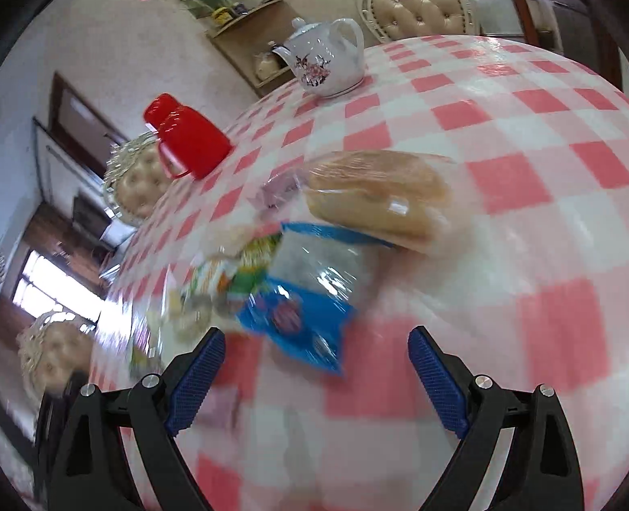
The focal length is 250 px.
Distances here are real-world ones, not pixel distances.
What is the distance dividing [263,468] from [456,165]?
0.850 feet

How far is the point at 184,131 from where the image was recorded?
0.455 metres

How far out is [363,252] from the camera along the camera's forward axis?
14.3cm

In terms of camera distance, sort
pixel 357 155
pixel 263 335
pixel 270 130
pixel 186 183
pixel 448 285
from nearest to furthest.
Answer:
pixel 448 285 → pixel 357 155 → pixel 263 335 → pixel 270 130 → pixel 186 183

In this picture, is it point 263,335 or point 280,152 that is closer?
point 263,335

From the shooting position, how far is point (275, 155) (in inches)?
14.08

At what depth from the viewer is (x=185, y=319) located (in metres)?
0.183

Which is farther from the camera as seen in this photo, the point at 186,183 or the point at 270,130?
the point at 186,183

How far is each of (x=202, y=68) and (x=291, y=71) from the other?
1.432ft

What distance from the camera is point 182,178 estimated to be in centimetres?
72.6

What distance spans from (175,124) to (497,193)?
59.1 centimetres

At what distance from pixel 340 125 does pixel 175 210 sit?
44.2 cm

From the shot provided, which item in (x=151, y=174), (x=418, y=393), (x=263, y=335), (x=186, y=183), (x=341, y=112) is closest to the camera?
(x=418, y=393)

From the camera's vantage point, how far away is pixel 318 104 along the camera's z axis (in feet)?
1.325

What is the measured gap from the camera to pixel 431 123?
0.684 feet

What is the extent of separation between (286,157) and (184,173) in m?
0.327

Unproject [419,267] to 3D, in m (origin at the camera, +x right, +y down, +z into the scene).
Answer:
(0.063, 0.007, 0.140)

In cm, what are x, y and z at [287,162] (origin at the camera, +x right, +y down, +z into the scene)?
(-3.7, -12.6, 31.9)

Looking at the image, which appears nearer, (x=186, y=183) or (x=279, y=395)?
(x=279, y=395)

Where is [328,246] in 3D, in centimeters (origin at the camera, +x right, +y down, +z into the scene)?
(0.9, -0.6, 15.1)

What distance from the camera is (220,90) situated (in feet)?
3.185

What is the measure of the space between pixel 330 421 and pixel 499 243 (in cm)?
14.1

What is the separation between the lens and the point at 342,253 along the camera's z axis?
0.145 meters
